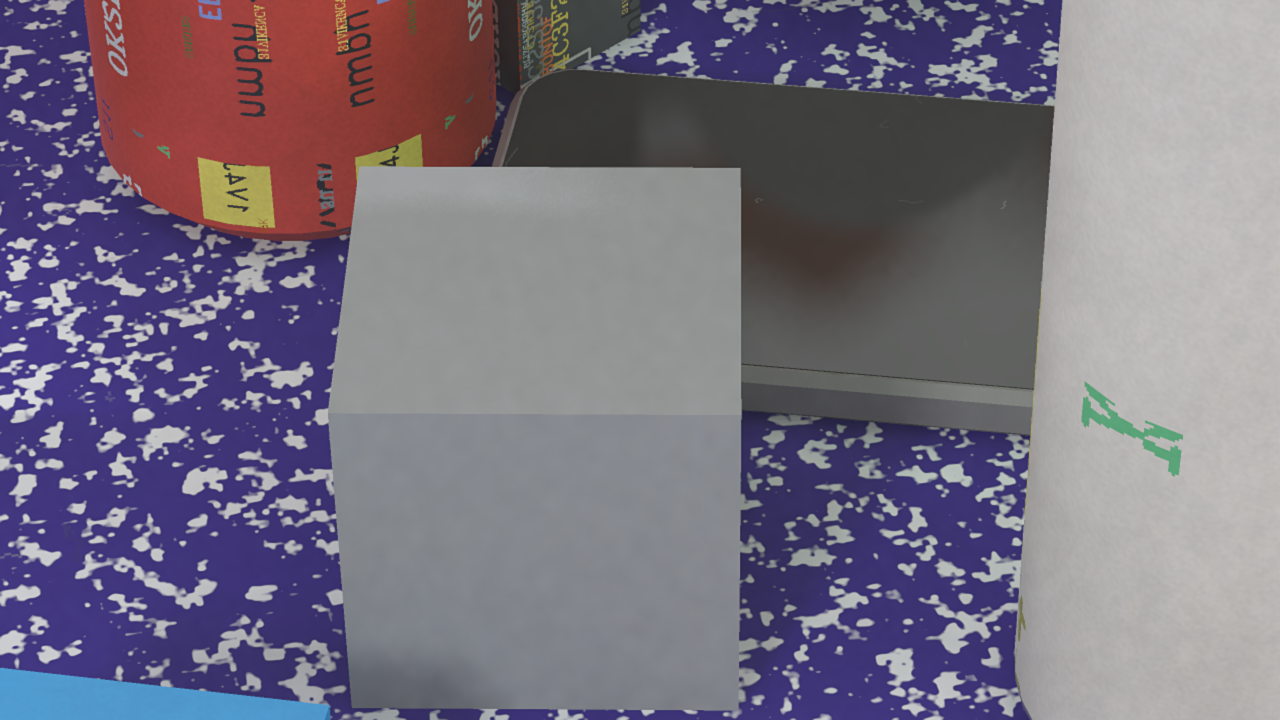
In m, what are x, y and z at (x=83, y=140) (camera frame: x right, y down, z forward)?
(-0.087, -0.034, 0.588)

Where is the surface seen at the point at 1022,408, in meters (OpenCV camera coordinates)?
(0.053, 0.007, 0.527)

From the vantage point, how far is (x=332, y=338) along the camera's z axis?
55.0 centimetres

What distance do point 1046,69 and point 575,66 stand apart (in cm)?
7.5

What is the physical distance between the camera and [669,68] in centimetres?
60.2

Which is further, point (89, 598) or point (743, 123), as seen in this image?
point (743, 123)

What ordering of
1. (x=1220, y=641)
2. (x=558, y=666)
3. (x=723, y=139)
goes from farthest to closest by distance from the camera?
(x=723, y=139) → (x=558, y=666) → (x=1220, y=641)

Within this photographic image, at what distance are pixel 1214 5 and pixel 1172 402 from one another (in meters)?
0.054

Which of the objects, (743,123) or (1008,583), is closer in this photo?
(1008,583)

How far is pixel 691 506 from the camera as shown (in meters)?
0.468

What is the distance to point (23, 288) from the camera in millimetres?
560

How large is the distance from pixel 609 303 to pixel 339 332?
0.034 metres

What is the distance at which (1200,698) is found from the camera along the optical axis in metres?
0.455

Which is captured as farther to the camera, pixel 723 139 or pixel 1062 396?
pixel 723 139

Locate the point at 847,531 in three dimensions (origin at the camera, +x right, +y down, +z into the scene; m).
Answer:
(0.028, 0.023, 0.516)

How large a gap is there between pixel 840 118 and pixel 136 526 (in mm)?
130

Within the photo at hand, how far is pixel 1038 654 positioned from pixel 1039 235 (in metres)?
0.098

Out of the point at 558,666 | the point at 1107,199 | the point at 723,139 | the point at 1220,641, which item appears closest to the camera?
the point at 1107,199

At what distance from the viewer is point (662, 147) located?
0.571 meters

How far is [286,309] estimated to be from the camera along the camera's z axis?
1.821 feet

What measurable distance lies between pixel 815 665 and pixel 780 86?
0.393ft

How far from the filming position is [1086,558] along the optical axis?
45.4 centimetres

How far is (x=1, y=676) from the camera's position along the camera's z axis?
452 mm
